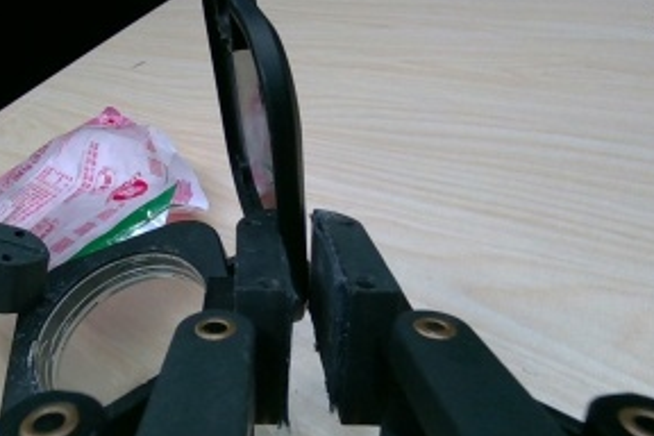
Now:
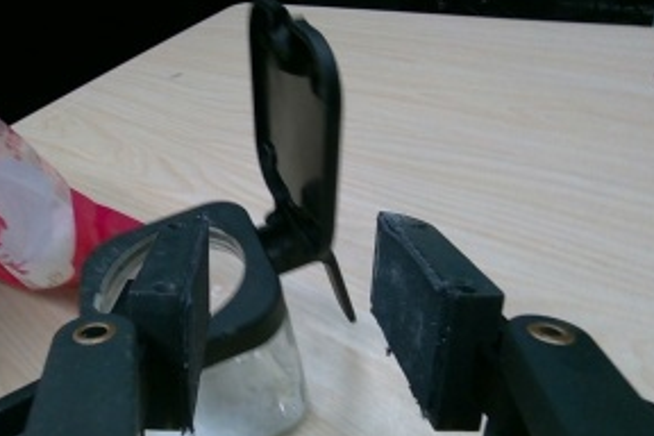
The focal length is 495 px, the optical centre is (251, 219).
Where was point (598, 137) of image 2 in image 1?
[602, 92]
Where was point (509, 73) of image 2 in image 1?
[496, 31]
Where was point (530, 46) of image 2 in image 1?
out of view
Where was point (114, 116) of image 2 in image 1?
[74, 115]
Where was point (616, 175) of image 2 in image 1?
[628, 134]
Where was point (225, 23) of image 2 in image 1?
[185, 4]
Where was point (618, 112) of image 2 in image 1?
[621, 63]
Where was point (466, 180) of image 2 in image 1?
[463, 153]
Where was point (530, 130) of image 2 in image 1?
[526, 91]
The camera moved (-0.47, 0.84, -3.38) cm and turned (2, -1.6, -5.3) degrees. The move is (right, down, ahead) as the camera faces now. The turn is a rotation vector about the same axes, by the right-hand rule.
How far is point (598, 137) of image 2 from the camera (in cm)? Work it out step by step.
Match in image 1: (602, 92)
Lens distortion: small
Without the rotation = (602, 92) rotated by (-2, 1.6, 5.3) degrees = (630, 142)
Disparity in x = 630 - 598 = 32 px
Pixels from centre = 630 - 251 = 379 px
Depth = (focal length * move right - pixels from centre * move ahead) / disparity = (495 * (-0.47) - 379 * (-3.38)) / 32 = (-232.65 - (-1281.02)) / 32 = 1048.37 / 32 = 32.8 cm
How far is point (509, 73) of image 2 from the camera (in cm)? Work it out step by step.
Match in image 1: (496, 31)
Lens distortion: small
Without the rotation = (496, 31) rotated by (-2, 1.6, 5.3) degrees = (526, 72)
Disparity in x = 526 - 509 = 17 px
Pixels from centre = 526 - 251 = 275 px
Depth = (focal length * move right - pixels from centre * move ahead) / disparity = (495 * (-0.47) - 275 * (-3.38)) / 17 = (-232.65 - (-929.5)) / 17 = 696.85 / 17 = 41.0 cm
